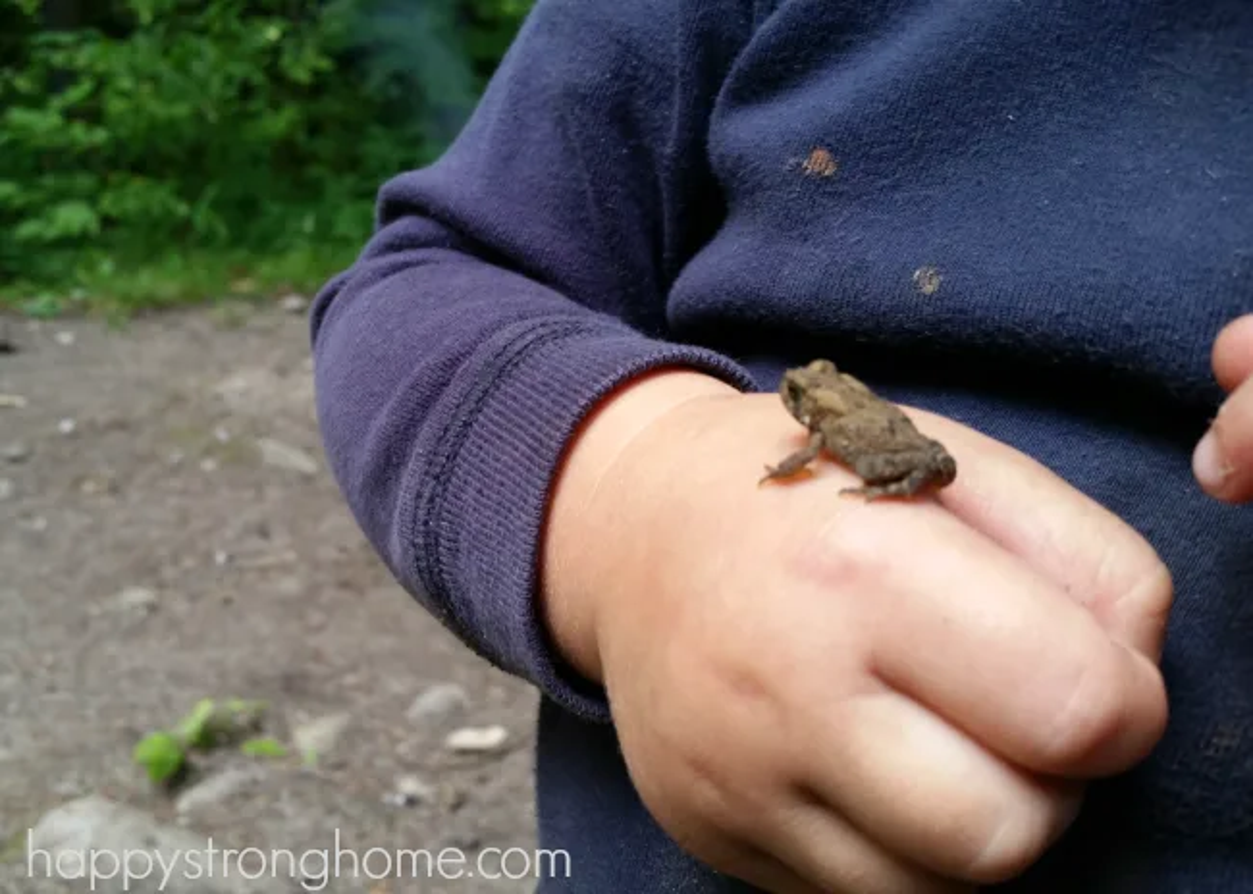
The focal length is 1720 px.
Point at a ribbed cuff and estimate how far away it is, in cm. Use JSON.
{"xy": [519, 482], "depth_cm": 25.3}
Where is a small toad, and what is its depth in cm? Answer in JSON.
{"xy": [860, 436], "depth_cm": 21.7}
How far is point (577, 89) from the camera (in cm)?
29.7
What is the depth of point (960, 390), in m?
0.258
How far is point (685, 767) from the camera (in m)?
0.212
